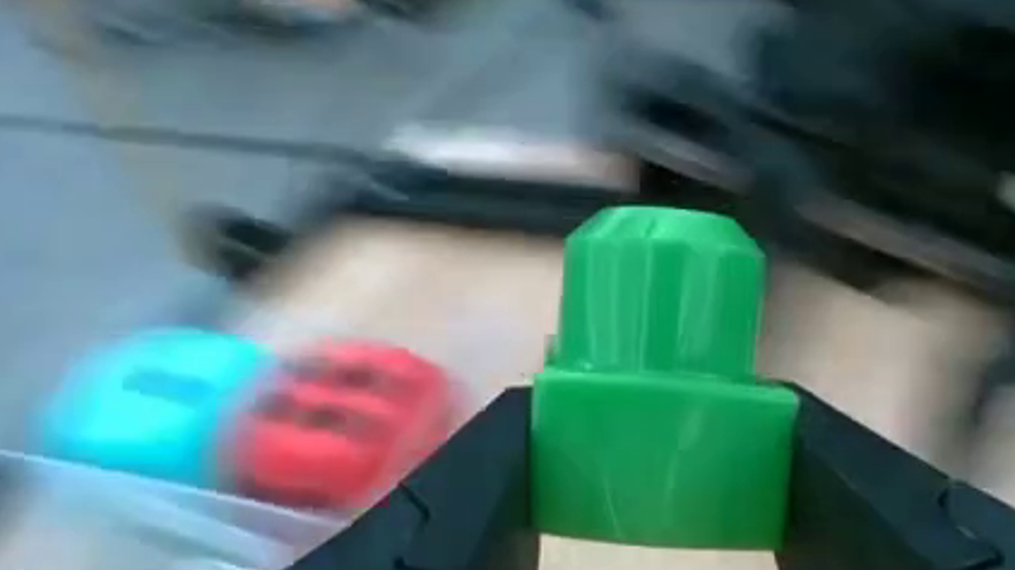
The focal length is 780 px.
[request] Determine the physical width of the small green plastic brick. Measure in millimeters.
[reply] 29 millimetres
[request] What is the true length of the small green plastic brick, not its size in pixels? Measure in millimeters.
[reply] 41 millimetres
